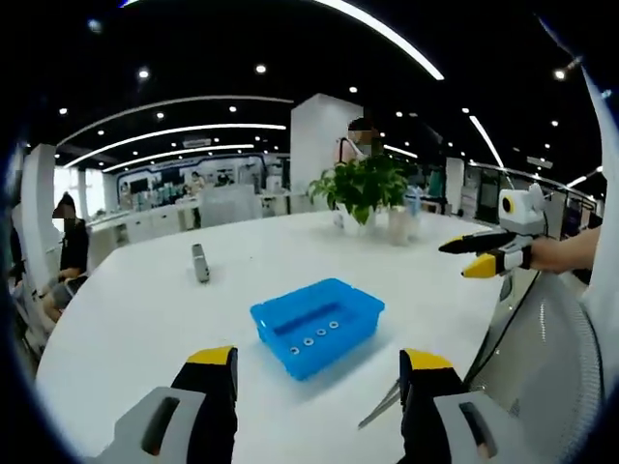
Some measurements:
Q: Camera-to-spot at x=206, y=200 range in cm?
A: It's about 143 cm away.
Q: How far is the spot at x=311, y=140 located from the potted plant at x=363, y=185 in cm?
A: About 285 cm.
Q: Say whether the tweezers at x=379, y=409 is located less than 8.6 cm from the camera that shot this.
A: no
Q: Is the potted plant at x=363, y=185 set back farther from the camera than the container at x=317, y=325?
A: yes
